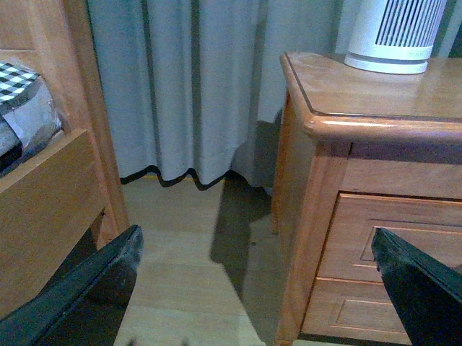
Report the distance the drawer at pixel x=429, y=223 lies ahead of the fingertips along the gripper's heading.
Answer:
Something like 0.192 m.
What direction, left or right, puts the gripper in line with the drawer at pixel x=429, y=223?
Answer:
That's right.
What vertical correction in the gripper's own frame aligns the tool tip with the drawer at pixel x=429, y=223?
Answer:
Move 0.151 m down.
